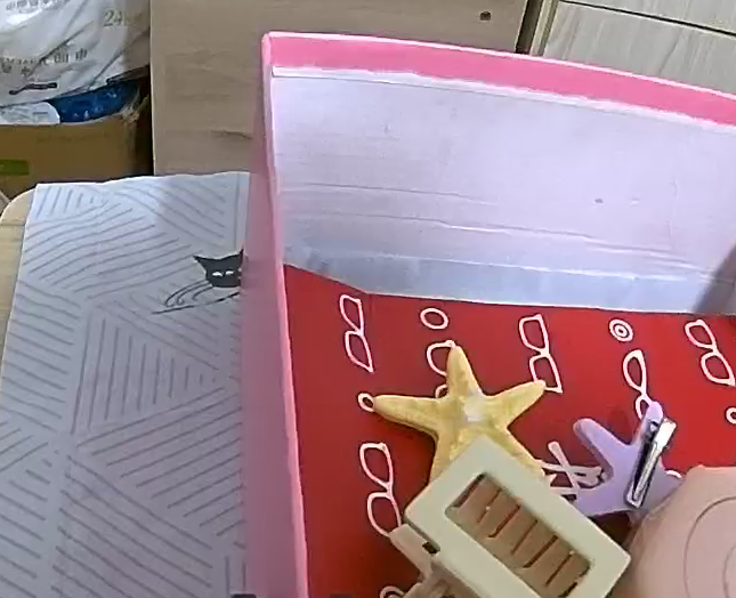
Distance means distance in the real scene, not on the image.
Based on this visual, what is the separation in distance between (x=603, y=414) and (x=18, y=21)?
100.5 centimetres

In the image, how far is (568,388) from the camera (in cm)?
28.1

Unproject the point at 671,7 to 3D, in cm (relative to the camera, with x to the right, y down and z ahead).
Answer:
(38.1, -37.2, 98.4)

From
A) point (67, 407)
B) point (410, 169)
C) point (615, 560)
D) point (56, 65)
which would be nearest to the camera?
point (615, 560)

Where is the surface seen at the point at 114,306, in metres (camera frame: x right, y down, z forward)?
(-0.089, 0.001, 0.295)

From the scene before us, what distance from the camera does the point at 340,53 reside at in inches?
10.24

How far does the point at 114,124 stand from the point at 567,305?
0.999m

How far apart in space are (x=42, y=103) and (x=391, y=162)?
1046mm

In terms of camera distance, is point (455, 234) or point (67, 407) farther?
point (455, 234)

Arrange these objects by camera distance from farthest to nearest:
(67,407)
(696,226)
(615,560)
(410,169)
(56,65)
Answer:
(56,65) → (696,226) → (410,169) → (67,407) → (615,560)

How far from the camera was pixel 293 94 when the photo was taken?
266 mm

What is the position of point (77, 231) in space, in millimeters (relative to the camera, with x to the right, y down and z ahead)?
(-112, -28, 321)

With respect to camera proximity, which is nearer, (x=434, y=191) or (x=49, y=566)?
(x=49, y=566)

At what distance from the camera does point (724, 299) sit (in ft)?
1.121

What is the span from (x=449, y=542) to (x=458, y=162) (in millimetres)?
135

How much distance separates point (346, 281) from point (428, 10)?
2.537ft

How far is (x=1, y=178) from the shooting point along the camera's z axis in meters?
1.227

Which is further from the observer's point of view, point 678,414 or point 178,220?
point 178,220

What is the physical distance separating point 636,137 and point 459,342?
97 millimetres

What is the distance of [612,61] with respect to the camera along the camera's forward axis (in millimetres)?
1036

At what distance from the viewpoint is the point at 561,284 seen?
1.052ft

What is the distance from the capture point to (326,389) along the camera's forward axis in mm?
262

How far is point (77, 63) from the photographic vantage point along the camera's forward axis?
1.130 meters
